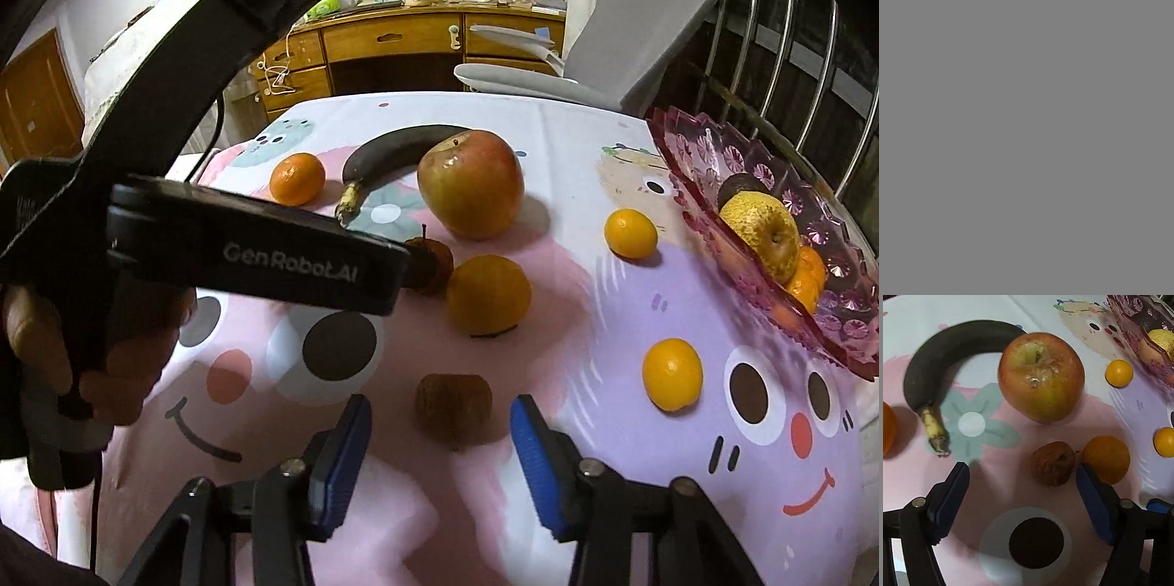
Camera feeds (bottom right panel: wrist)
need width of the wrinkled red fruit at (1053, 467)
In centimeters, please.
About 2.9 cm.
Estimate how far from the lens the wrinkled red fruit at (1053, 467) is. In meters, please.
About 0.116 m.
